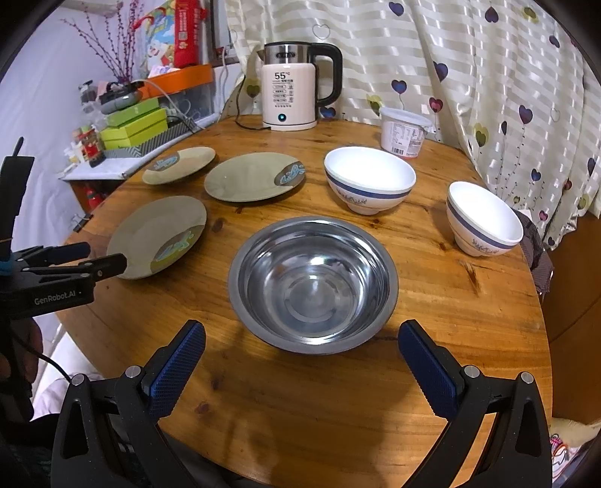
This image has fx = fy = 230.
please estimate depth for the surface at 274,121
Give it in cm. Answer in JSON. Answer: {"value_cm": 50.3}
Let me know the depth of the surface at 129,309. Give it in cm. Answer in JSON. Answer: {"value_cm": 18.8}
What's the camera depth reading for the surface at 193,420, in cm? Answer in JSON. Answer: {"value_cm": 12.6}
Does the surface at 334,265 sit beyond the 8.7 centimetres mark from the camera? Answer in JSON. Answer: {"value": true}
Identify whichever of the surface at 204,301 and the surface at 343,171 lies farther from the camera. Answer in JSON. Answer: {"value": "surface at 343,171"}
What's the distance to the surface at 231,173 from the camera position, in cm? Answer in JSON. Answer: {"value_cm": 33.7}
